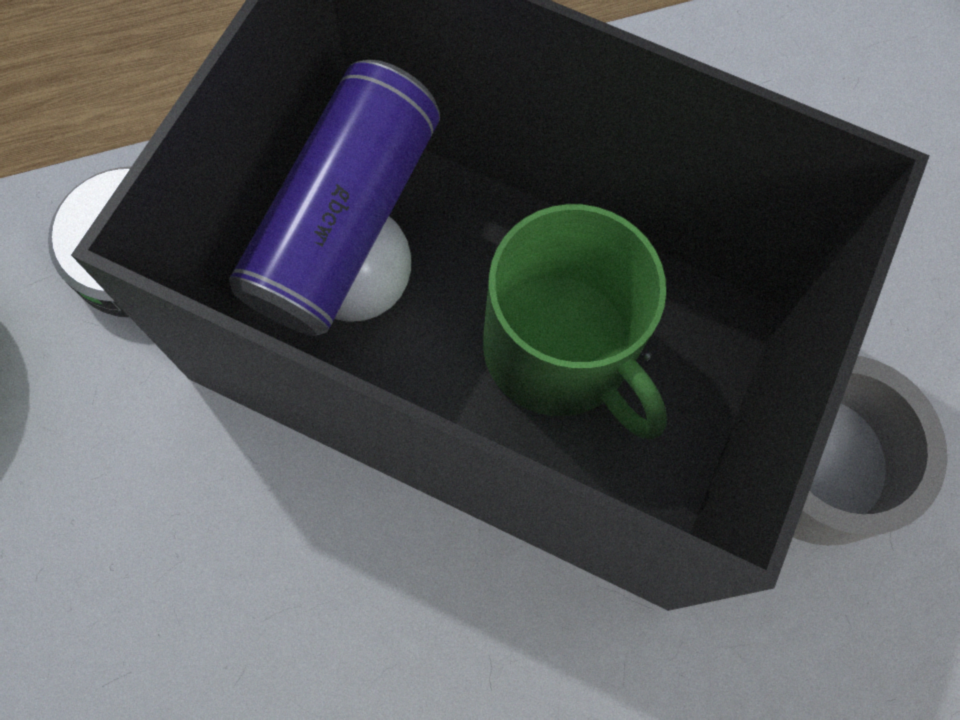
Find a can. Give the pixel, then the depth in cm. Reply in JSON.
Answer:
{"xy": [336, 197], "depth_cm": 42.6}

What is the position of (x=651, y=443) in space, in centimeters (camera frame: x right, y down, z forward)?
(9.8, 4.8, 51.4)

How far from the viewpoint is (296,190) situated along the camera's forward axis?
42.8cm

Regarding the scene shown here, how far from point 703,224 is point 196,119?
0.27 metres

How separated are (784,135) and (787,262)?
4.25 inches

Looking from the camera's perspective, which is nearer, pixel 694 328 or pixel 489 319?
pixel 489 319

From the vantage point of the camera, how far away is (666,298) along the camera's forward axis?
0.54 metres

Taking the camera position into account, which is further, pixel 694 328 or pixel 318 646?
pixel 694 328

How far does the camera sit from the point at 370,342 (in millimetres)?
528

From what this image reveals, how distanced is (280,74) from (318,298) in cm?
12.1

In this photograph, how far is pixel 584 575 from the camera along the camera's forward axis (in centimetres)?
49.3

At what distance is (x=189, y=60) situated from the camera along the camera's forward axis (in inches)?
64.90

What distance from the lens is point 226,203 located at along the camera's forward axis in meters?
0.46

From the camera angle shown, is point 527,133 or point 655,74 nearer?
point 655,74

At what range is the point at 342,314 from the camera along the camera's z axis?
49.4 centimetres

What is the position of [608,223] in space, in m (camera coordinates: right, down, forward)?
(0.066, -0.070, 0.459)

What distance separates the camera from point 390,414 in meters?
0.36

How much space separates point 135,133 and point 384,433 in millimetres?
1397
